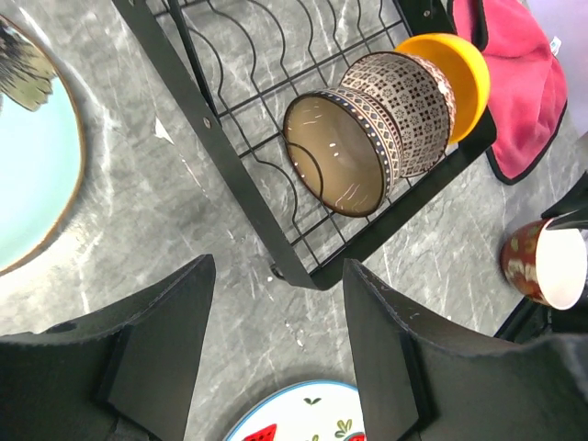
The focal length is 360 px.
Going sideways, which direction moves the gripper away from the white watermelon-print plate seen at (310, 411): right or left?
left
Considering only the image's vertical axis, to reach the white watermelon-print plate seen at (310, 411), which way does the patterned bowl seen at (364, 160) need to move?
down
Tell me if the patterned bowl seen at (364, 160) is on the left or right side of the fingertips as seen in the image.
right
